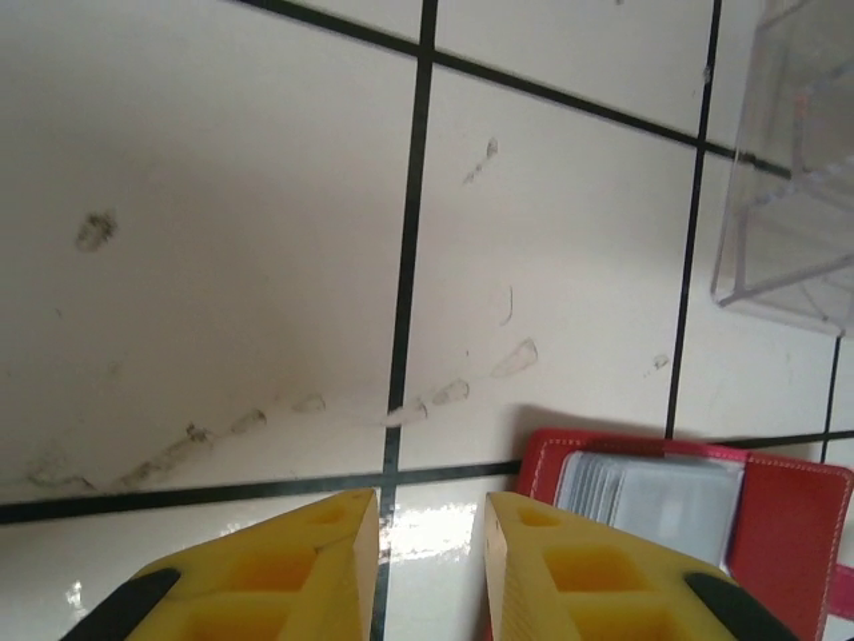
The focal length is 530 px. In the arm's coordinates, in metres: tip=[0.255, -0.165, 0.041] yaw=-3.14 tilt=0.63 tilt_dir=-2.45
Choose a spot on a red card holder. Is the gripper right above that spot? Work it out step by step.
Red card holder: at (789, 521)
Where the gripper would land: (360, 461)
Offset right in the picture ≈ 0.166 m
Offset up in the picture ≈ -0.047 m
Picture right, in the arm's axes = (cos(yaw), sin(yaw)) = (cos(-3.14), sin(-3.14)) = (-1.000, -0.002)
Picture up, in the arm's axes = (-sin(yaw), cos(yaw)) = (0.002, -1.000)
Move = offset right × picture right + offset up × picture up = 0.166 × (-1.000, -0.002) + (-0.047) × (0.002, -1.000) = (-0.166, 0.047) m
New position = tip + move = (0.255, -0.165) + (-0.166, 0.047) = (0.089, -0.118) m
Length of the move = √((-0.166)² + 0.047²) = 0.173 m
Lined up (within 0.02 m)? 0.173 ≥ 0.02, so no
